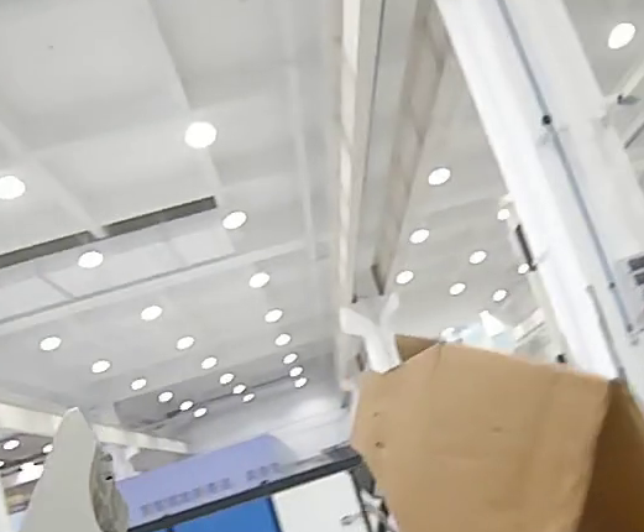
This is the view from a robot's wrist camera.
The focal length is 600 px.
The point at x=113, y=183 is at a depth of 482 centimetres.
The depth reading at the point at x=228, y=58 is 428 centimetres.
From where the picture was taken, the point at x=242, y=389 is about 702 centimetres away.
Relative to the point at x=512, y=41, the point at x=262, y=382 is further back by 417 centimetres.
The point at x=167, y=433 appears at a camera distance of 706 centimetres.
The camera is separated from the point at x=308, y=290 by 667 centimetres.
